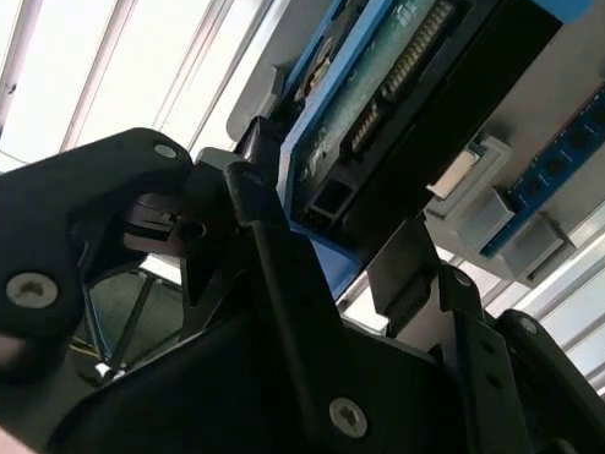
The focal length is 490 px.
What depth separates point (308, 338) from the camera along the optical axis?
74 mm

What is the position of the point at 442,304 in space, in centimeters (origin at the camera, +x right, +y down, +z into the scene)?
(3.1, 1.7, 10.8)

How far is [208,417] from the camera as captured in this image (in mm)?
64

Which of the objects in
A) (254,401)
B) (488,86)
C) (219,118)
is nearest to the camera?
(254,401)

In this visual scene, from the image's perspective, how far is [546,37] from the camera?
88 millimetres

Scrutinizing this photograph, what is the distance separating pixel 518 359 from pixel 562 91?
185mm

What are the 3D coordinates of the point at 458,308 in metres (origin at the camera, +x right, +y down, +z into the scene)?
(0.035, 0.018, 0.109)

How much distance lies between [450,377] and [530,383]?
30 millimetres

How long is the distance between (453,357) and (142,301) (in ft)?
4.342

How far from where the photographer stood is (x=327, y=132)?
0.386ft

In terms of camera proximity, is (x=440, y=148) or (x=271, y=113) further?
(x=271, y=113)

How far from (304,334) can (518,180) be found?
0.232 metres

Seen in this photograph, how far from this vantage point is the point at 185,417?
6.3cm

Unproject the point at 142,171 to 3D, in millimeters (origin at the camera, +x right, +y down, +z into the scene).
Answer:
(-31, -11, 94)

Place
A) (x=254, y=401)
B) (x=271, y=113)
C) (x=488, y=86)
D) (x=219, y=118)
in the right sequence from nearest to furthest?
(x=254, y=401), (x=488, y=86), (x=271, y=113), (x=219, y=118)

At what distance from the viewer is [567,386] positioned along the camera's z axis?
0.331 feet

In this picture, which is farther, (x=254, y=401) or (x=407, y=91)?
(x=407, y=91)

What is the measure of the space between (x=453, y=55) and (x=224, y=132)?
193mm

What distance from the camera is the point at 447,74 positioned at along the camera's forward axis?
0.093 meters

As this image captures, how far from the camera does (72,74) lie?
0.252m

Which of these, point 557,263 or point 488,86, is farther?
point 557,263

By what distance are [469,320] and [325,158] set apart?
0.046 metres

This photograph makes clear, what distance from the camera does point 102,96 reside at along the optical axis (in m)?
0.259
